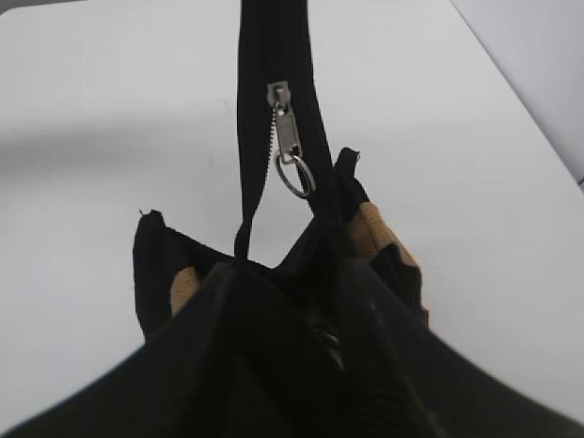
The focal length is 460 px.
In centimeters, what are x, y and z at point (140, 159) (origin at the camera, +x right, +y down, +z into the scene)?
(-15.0, -5.9, 45.7)

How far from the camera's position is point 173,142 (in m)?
0.47

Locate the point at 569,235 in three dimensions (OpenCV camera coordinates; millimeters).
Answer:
(245, 14, 410)

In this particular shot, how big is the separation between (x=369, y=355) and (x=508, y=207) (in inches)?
15.12

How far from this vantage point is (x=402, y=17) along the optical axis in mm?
571

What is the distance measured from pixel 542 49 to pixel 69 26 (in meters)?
0.54

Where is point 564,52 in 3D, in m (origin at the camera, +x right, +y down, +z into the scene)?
(0.257, -0.157, 0.431)

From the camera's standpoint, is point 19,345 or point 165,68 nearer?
point 19,345

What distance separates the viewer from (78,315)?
14.66 inches

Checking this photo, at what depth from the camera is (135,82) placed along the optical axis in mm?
513

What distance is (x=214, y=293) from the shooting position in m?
0.10

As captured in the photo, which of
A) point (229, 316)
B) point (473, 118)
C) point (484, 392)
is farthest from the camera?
point (473, 118)

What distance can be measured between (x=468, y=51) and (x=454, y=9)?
79 mm

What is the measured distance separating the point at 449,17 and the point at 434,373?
0.60m

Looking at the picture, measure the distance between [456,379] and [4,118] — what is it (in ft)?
1.78

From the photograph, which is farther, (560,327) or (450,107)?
(450,107)

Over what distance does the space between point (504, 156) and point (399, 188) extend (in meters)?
0.12

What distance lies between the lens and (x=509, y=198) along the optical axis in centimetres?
43.1

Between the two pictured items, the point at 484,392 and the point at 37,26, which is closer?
the point at 484,392

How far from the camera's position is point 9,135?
474mm

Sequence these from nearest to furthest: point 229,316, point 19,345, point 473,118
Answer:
point 229,316 < point 19,345 < point 473,118

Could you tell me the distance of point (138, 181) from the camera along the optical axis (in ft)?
1.45

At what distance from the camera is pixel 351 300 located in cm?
10.5
